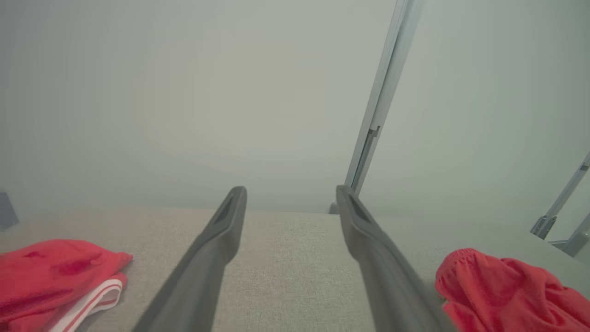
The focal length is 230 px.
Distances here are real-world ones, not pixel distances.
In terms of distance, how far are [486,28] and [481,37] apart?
0.084ft

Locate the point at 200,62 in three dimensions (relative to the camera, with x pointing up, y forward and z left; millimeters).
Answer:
(263, 513, 216)

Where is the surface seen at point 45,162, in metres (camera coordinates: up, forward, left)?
(0.036, 0.532, 0.619)

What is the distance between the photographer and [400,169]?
0.756 metres

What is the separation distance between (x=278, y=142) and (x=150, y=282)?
45.4cm

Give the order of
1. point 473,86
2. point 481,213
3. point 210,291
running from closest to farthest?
1. point 210,291
2. point 473,86
3. point 481,213

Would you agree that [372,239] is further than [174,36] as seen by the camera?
No

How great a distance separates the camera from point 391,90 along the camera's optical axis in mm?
633

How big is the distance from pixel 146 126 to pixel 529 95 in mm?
1151

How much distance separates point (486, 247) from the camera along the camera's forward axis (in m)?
0.421

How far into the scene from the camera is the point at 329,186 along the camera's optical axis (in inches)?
28.71

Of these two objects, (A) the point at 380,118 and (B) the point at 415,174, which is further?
(B) the point at 415,174

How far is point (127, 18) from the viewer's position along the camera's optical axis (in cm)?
44.9

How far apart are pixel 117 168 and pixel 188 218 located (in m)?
0.363

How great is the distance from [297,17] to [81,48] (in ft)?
1.536

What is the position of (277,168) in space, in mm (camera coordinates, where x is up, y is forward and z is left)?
(23, 665, 52)

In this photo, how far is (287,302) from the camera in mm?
251

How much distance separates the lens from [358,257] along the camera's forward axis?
0.078 meters

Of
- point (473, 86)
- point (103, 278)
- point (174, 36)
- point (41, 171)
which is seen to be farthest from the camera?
point (473, 86)

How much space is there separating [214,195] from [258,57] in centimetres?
39.2

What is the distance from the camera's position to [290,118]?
60.9 cm

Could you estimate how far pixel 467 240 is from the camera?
0.437m

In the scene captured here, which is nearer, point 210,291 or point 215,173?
point 210,291
